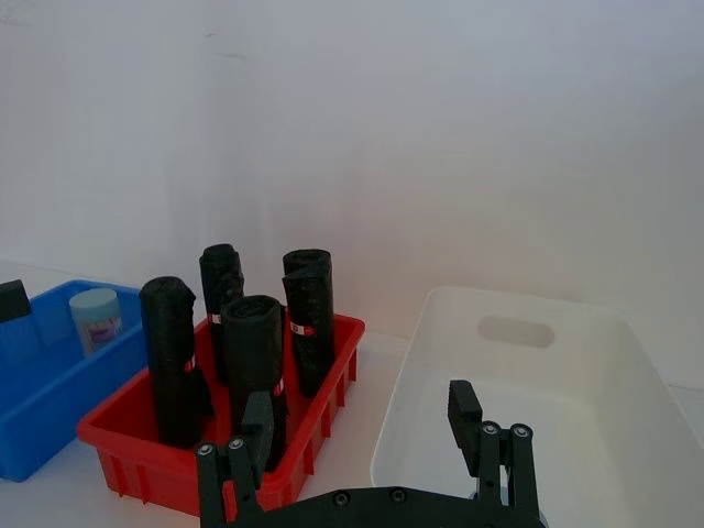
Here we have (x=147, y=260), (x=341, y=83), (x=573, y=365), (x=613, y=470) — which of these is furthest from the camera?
(x=147, y=260)

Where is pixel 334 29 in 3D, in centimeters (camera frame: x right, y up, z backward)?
(-1.7, 25.8, -47.2)

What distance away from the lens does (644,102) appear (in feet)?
1.34

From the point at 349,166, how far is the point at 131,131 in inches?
12.70

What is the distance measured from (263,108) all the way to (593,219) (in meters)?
0.40

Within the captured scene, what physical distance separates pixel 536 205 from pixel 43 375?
0.59 metres

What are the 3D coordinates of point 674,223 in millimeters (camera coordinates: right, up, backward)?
(333, 42, -440)

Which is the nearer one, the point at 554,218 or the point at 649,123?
the point at 649,123

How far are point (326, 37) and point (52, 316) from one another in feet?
1.56

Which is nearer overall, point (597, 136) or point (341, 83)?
point (597, 136)

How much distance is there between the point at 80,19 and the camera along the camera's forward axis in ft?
1.84

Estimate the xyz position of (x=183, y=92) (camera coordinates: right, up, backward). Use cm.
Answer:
(-21.7, 22.3, -55.9)

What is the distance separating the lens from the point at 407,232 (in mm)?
539

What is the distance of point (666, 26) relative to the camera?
0.38 m

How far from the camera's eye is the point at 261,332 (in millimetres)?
316

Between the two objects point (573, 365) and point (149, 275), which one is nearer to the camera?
point (573, 365)

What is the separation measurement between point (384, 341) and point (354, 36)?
1.228 ft

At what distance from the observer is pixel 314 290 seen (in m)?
0.41

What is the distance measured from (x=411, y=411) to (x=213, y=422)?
198 millimetres

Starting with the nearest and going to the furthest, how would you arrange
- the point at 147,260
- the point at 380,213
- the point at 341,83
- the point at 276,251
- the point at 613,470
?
the point at 613,470, the point at 341,83, the point at 380,213, the point at 276,251, the point at 147,260

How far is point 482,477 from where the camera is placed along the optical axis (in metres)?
0.12

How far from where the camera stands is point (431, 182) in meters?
0.50

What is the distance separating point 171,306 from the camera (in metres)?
0.35
